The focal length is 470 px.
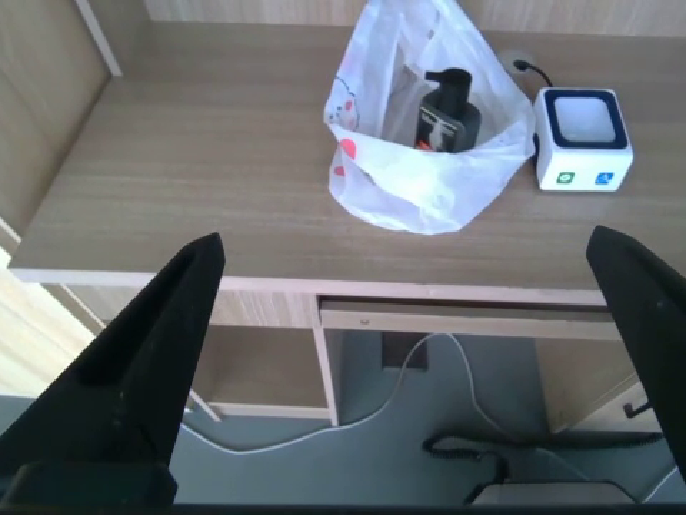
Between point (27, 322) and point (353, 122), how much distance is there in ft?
1.893

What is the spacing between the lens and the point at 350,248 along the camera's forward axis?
1.652 feet

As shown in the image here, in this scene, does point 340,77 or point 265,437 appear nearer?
point 340,77

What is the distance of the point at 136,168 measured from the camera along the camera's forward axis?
575 mm

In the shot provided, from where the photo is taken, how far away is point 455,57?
1.997ft

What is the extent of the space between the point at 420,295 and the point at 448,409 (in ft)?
2.317

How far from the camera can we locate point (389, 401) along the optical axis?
43.89 inches

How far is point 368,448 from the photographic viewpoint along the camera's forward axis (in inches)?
41.61

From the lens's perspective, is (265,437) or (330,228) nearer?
(330,228)

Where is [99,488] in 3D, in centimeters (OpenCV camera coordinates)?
(-3.3, 3.2, 6.5)

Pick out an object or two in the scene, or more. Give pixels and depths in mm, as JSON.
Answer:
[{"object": "shopping bag", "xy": [425, 136], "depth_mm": 516}]

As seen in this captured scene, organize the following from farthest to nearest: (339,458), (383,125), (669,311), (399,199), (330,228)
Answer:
(339,458) > (383,125) > (330,228) > (399,199) > (669,311)

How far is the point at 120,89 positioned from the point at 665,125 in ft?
2.410

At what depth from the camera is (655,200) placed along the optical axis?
54.1 centimetres

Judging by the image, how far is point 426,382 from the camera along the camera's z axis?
44.86 inches

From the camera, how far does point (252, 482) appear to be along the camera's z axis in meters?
1.028

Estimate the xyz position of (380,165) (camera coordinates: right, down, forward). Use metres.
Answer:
(0.038, -0.092, 0.475)

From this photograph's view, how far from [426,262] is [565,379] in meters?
0.675
